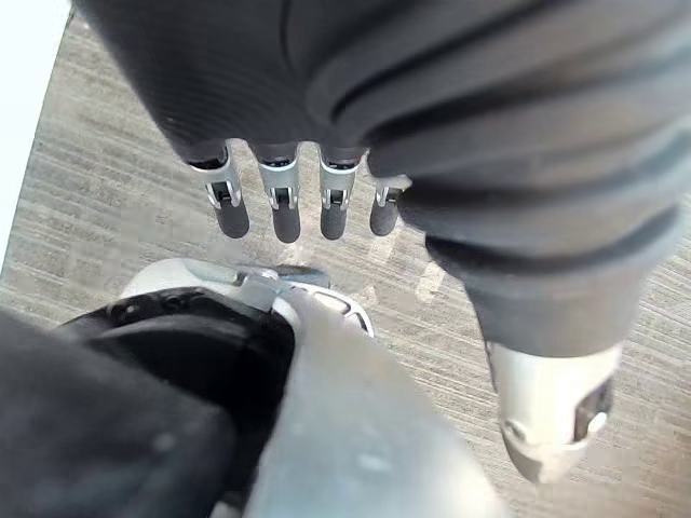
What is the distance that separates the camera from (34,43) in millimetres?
529

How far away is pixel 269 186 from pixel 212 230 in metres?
0.535

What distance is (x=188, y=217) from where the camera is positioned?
2.096 ft

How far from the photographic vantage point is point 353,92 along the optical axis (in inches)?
2.49

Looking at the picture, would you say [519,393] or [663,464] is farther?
[663,464]

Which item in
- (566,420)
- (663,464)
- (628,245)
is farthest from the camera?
(663,464)

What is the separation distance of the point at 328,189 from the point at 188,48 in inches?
4.78

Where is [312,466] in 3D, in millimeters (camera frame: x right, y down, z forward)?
(-8, 36, 59)

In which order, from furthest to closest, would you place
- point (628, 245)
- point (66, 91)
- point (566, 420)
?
point (66, 91) → point (566, 420) → point (628, 245)

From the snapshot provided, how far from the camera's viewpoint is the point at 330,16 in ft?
0.171

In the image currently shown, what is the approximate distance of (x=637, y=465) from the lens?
0.805 meters

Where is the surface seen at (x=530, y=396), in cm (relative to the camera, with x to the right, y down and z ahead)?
(4.7, 3.5, 8.8)

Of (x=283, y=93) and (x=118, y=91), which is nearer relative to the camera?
(x=283, y=93)

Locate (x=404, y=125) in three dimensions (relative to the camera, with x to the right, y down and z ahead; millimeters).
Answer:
(10, -30, 68)

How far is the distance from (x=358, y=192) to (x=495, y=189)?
60.1 centimetres

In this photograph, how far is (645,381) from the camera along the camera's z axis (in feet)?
2.536

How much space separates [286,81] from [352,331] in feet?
0.224

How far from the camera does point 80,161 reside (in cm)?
63.1

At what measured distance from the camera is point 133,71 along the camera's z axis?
74 mm

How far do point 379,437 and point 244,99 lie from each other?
82 millimetres

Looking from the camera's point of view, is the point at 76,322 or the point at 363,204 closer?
the point at 76,322

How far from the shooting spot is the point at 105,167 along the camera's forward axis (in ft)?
2.075

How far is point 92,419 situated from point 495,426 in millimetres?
855
